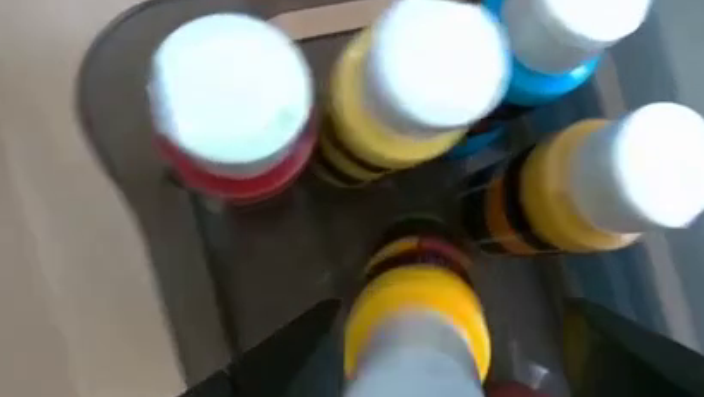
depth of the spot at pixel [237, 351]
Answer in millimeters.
200
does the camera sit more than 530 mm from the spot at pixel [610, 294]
No
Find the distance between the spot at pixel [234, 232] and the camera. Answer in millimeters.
206
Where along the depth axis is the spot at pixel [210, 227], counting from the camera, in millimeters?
205
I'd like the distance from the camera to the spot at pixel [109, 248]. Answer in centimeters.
20.0
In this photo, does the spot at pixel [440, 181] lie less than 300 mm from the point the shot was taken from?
Yes
